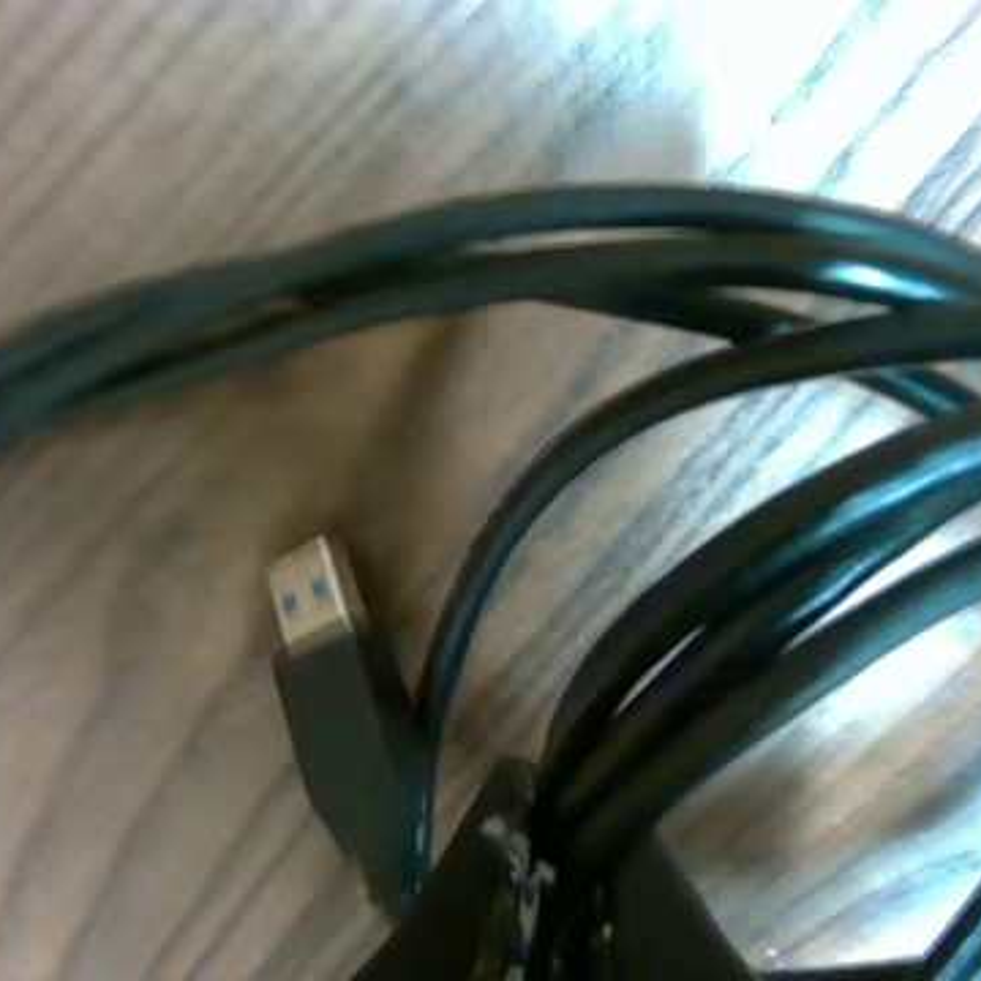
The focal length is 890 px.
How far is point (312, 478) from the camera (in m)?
0.122
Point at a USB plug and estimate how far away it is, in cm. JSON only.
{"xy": [336, 671], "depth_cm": 11.8}
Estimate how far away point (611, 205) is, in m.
0.106
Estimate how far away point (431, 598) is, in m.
0.129
